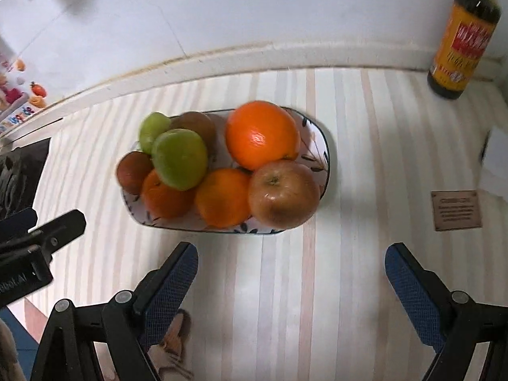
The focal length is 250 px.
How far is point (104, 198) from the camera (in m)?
0.308
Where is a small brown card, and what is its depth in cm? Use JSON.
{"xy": [456, 209], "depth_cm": 24.8}
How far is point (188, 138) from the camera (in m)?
0.214
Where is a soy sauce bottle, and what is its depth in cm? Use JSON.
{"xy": [466, 40], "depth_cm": 20.9}
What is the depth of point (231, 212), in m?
0.228
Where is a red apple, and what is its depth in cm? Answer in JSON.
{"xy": [284, 195], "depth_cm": 19.2}
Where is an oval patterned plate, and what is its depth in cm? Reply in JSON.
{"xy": [324, 148], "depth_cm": 26.5}
